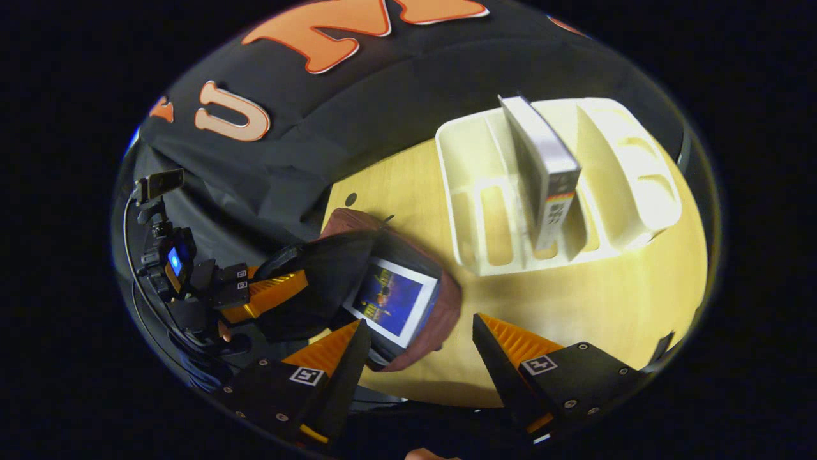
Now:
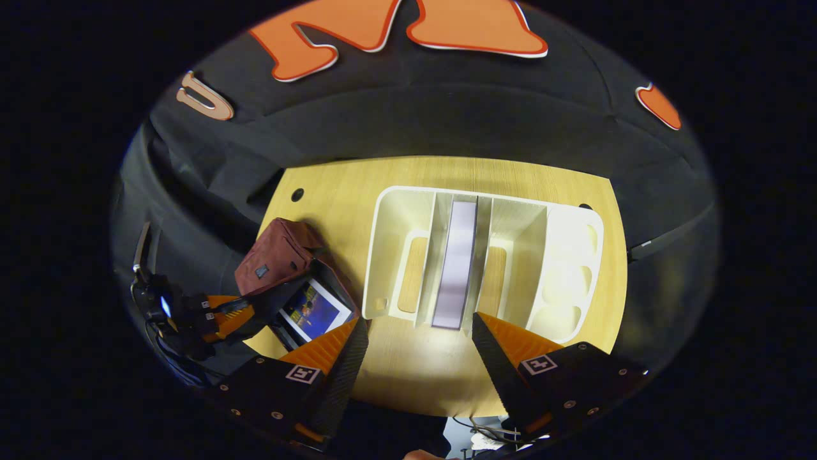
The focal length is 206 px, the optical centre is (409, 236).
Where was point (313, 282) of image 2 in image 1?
[384, 263]
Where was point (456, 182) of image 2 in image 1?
hidden
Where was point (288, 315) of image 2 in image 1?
[360, 312]
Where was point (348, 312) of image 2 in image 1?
[434, 280]
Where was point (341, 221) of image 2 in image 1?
[402, 202]
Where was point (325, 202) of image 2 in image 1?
[380, 195]
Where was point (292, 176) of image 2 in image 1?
[340, 187]
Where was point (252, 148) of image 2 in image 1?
[294, 162]
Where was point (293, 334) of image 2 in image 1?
[368, 334]
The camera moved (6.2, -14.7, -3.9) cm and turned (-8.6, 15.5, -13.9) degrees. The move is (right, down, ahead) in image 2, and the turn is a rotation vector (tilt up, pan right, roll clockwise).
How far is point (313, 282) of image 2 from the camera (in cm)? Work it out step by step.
Same point in image 1: (384, 263)
Lens distortion: too large to triangulate
Depth by eye ≈ 43.7 cm
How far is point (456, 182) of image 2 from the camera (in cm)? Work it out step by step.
Same point in image 1: hidden, so can't triangulate
Depth by eye ≈ 48.9 cm
